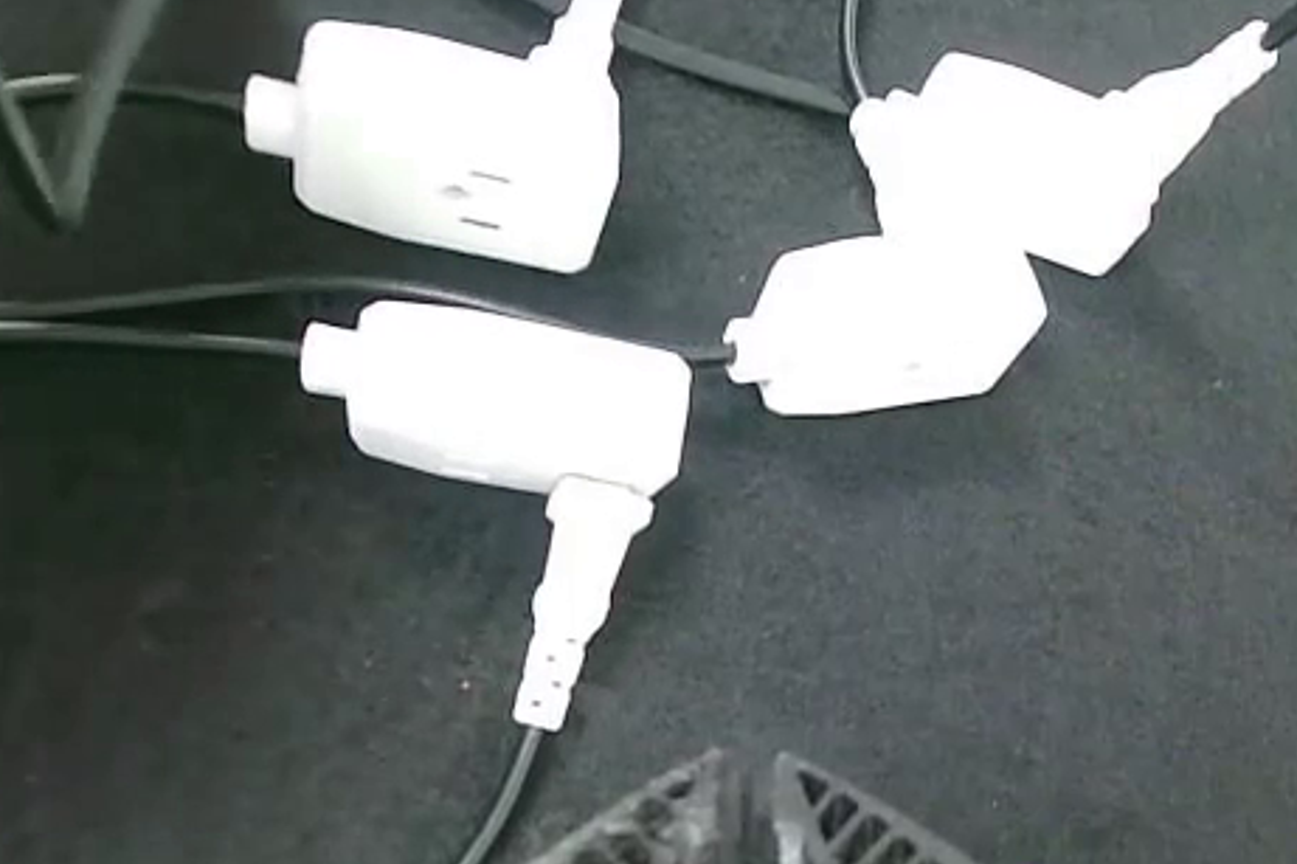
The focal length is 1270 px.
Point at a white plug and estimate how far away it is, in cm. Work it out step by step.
Location: (429, 142)
Edges: (245, 106), (617, 117)
Size in pixels = √((617 − 245)² + (117 − 106)²) = 372 px
Physical size ≈ 5.5 cm
Distance from the camera = focal length × physical size ÷ size in pixels = 1270 × 5.5 ÷ 372 = 18.8 cm
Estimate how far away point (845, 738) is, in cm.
21.7
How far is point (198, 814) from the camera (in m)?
0.179
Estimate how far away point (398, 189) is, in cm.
19.6
